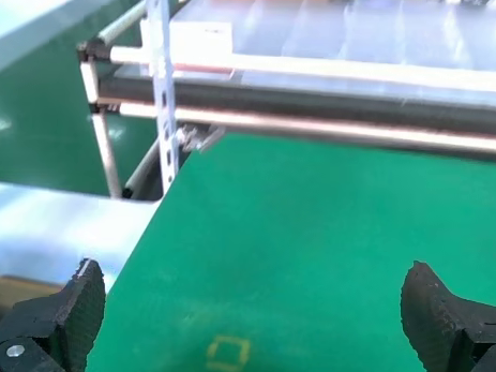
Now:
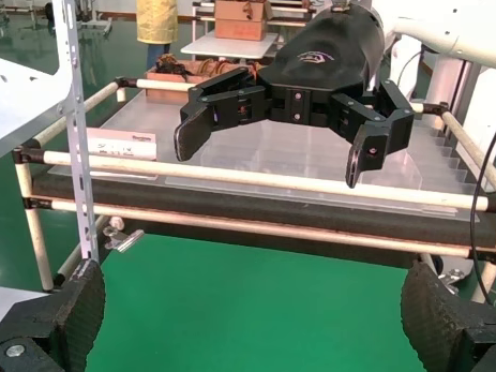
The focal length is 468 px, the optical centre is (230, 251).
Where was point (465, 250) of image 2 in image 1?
out of view
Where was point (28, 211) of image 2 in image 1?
[95, 117]
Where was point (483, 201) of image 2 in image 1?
out of view
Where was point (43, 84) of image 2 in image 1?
out of view
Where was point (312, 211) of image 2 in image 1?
[410, 109]
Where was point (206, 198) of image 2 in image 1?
[288, 97]
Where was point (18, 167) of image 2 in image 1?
[84, 67]
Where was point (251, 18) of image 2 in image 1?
out of view
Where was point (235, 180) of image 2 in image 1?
[323, 73]
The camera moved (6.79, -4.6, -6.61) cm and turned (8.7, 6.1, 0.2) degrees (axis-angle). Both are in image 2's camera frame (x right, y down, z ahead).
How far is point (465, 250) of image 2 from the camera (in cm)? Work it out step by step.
Same point in image 1: out of view, so can't triangulate
Depth ≈ 96.6 cm
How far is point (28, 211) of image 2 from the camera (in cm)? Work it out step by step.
Same point in image 1: (95, 117)
Lens distortion: small
With the camera's turn undone = (95, 117) rotated by (-8.7, -6.1, -0.2) degrees = (44, 188)
Shift in y = 188 - 211 = -23 px
Pixels from centre = 188 - 251 = -63 px
Depth = (focal length · move down - pixels from centre · move ahead) / shift = (468 · (-4.6) - (-63) · (-6.61)) / (-23) = (-2152.8 - 416.43) / (-23) = -2569.23 / (-23) = 111.7 cm
